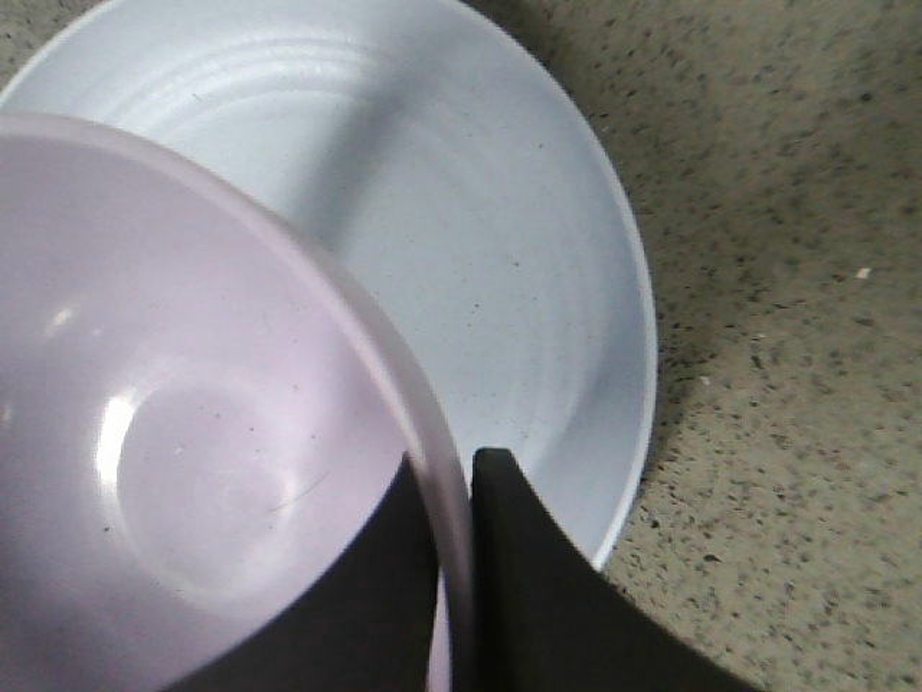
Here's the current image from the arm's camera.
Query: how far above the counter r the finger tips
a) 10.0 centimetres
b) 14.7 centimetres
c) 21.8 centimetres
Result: a) 10.0 centimetres
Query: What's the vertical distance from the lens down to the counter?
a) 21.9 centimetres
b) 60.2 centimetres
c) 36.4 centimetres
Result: a) 21.9 centimetres
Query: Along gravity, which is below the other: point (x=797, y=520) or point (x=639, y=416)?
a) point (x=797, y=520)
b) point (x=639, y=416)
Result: a) point (x=797, y=520)
